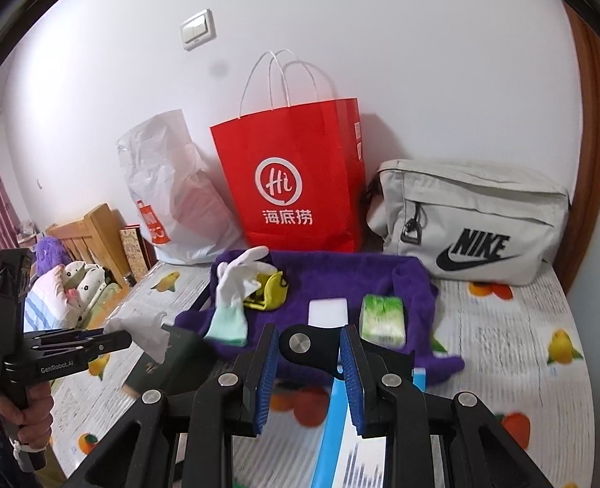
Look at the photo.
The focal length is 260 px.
the surface at (210, 255) vs the surface at (194, 321), which is further away
Reply in plain English. Answer: Ranking the surface at (210, 255) and the surface at (194, 321) by depth, the farther comes out as the surface at (210, 255).
Tell me the distance from the camera to the surface at (497, 270). Answer in cm. Reply in plain English. Answer: The camera sees the surface at (497, 270) at a depth of 30.7 centimetres.
Using depth, how far is the surface at (350, 355) from the surface at (335, 280), in cm? Reply in plain English. Answer: The surface at (350, 355) and the surface at (335, 280) sit about 32.0 centimetres from each other.
Given the surface at (374, 282) and the surface at (350, 355), return the one closer to the camera. Reply in plain English. Answer: In the depth comparison of the surface at (374, 282) and the surface at (350, 355), the closer one is the surface at (350, 355).
how far away is the surface at (455, 165) from the surface at (210, 255)
Answer in cm. Reply in plain English. Answer: The real-world distance between the surface at (210, 255) and the surface at (455, 165) is approximately 47.9 centimetres.
Range to the surface at (335, 280), in cm? Reply in plain English. Answer: In this image, the depth of the surface at (335, 280) is roughly 40.8 centimetres.
